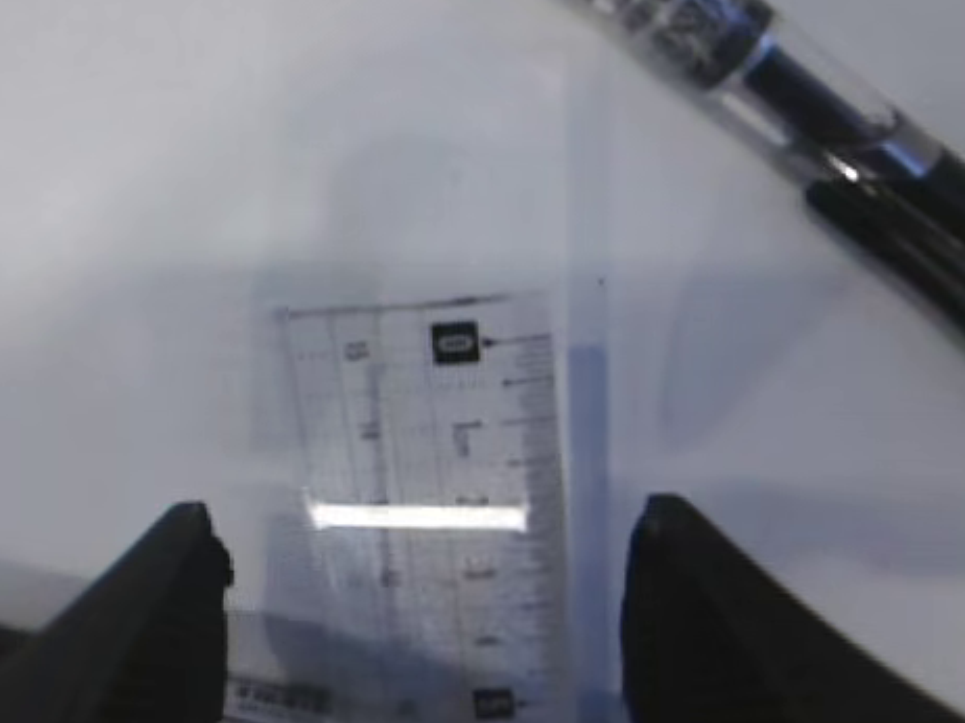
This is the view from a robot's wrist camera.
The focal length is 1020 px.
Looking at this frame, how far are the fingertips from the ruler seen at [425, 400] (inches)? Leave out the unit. 0.7
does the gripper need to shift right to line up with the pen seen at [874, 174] Yes
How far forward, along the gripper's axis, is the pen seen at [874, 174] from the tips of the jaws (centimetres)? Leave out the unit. 1.0
